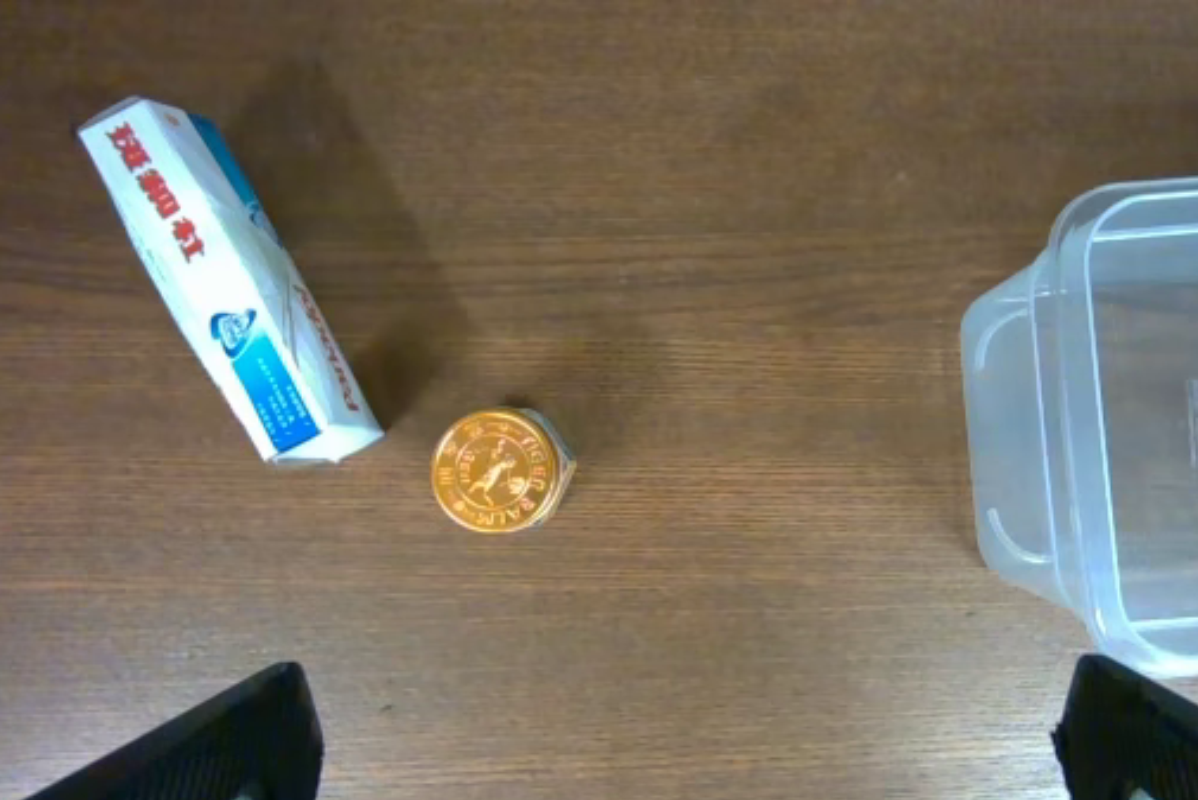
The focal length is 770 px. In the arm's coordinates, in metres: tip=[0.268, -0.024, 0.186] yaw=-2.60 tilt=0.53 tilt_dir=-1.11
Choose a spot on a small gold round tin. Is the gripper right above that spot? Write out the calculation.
Small gold round tin: pixel (501, 461)
Going straight down, the gripper lands at: (670, 555)
Gap right in the image ≈ -0.053 m
Gap up in the image ≈ 0.033 m
Image right, in the arm's axes = (cos(yaw), sin(yaw)) = (cos(-2.60), sin(-2.60)) = (-0.857, -0.516)
Image up, in the arm's axes = (-sin(yaw), cos(yaw)) = (0.516, -0.857)
Move = gap right × image right + gap up × image up = -0.053 × (-0.857, -0.516) + 0.033 × (0.516, -0.857) = (0.062, -0.001) m
New position = tip + move = (0.268, -0.024) + (0.062, -0.001) = (0.330, -0.025) m
Distance to move = √(0.062² + (-0.001)²) = 0.062 m
Lined up (within 0.02 m)? 0.062 ≥ 0.02, so no
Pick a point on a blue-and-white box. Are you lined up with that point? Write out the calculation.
Blue-and-white box: pixel (212, 252)
Going straight down, the gripper lands at: (670, 555)
Gap right in the image ≈ -0.145 m
Gap up in the image ≈ 0.098 m
Image right, in the arm's axes = (cos(yaw), sin(yaw)) = (cos(-2.60), sin(-2.60)) = (-0.857, -0.516)
Image up, in the arm's axes = (-sin(yaw), cos(yaw)) = (0.516, -0.857)
Move = gap right × image right + gap up × image up = -0.145 × (-0.857, -0.516) + 0.098 × (0.516, -0.857) = (0.175, -0.009) m
New position = tip + move = (0.268, -0.024) + (0.175, -0.009) = (0.443, -0.033) m
Distance to move = √(0.175² + (-0.009)²) = 0.175 m
Lined up (within 0.02 m)? 0.175 ≥ 0.02, so no
